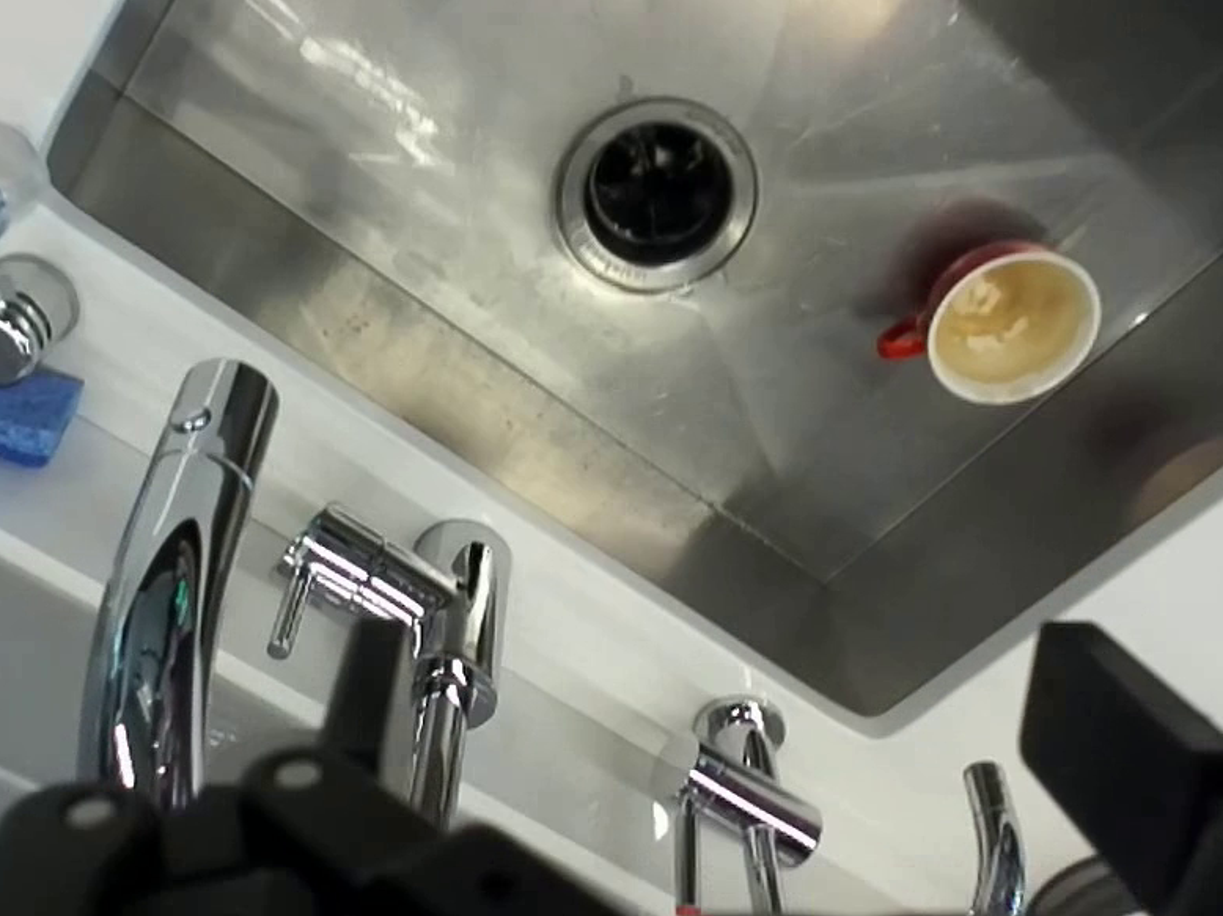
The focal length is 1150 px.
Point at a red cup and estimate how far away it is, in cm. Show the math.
Location: (1005, 330)
Edges: (944, 273), (1062, 384)
Size in the image = √((1062 − 944)² + (384 − 273)²) = 162 px
Actual size ≈ 9.7 cm
Depth = focal length × actual size / size in the image = 1150 × 9.7 / 162 = 68.9 cm
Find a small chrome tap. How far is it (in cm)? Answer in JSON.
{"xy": [750, 797], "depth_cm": 60.7}
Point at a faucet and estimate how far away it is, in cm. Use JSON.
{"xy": [165, 607], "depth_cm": 26.7}
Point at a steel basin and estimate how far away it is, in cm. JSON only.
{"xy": [863, 106], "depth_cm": 64.5}
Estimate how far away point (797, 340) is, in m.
0.729
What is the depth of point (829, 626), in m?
0.788
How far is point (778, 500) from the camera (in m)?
0.794
